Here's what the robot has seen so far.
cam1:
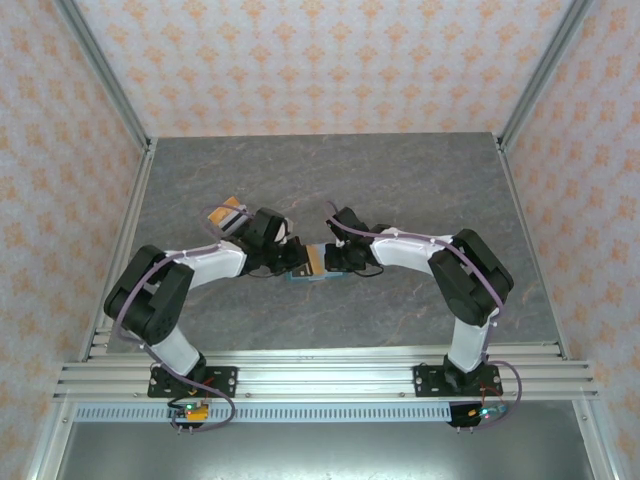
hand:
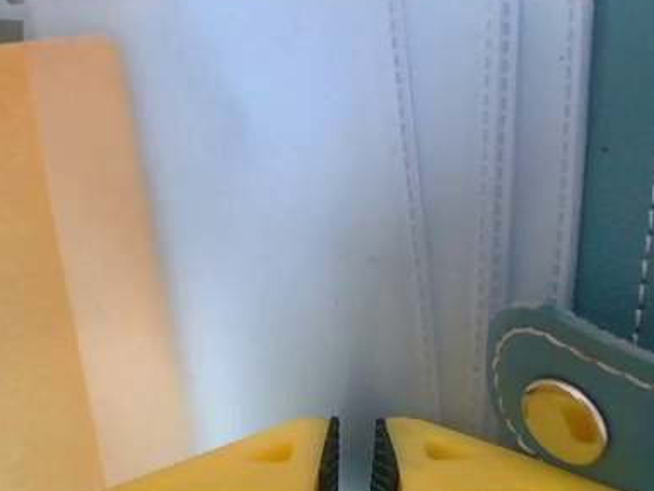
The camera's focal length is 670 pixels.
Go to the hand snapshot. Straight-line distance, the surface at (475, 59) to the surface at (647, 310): 4 centimeters.
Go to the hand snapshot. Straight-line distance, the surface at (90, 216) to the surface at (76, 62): 2 centimeters.
